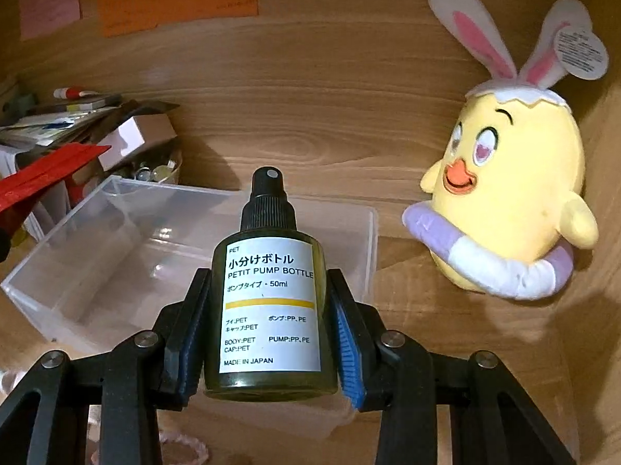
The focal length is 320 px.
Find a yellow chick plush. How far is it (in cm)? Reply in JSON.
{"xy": [498, 219], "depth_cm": 17.9}
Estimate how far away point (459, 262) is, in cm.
18.7
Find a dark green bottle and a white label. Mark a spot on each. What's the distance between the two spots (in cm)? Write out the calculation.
Dark green bottle: pixel (270, 350), depth ≈ 7.6 cm
White label: pixel (270, 313), depth ≈ 8.3 cm
Difference across the image ≈ 0.8 cm
Depth difference = 8.3 - 7.6 = 0.7 cm
Total distance = √(difference across the image² + depth difference²) = √(0.8² + 0.7²) = 1.1 cm
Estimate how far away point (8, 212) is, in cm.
11.4
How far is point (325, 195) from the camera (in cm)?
38.4
